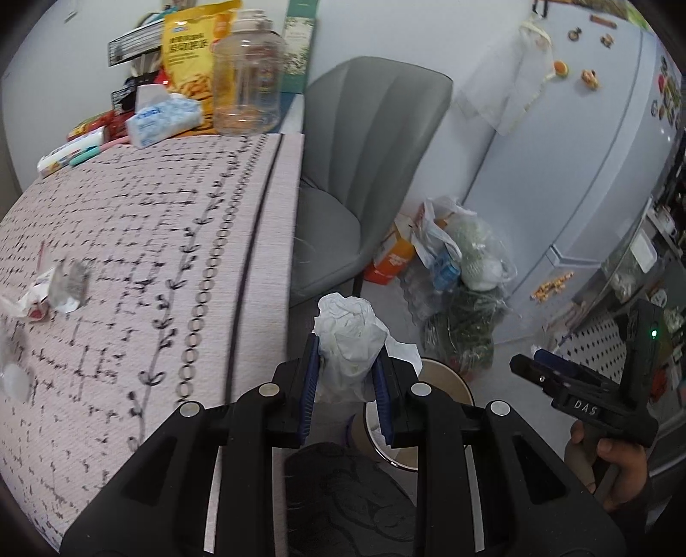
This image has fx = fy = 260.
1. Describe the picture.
A black gripper holds a crumpled white tissue above a bin beside a cloth-covered table, with a grey chair, plastic bags and a fridge behind, and a hand holding another device at the right.
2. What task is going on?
The gripper seems to be dropping a crumpled white tissue into a trash bin.
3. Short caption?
Gripper holding crumpled tissue over a bin
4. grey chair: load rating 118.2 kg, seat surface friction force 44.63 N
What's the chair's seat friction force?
The grey chair's seat surface friction force is 44.63 N.
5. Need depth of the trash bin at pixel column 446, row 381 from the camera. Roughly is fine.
Approximately 0.52 meters
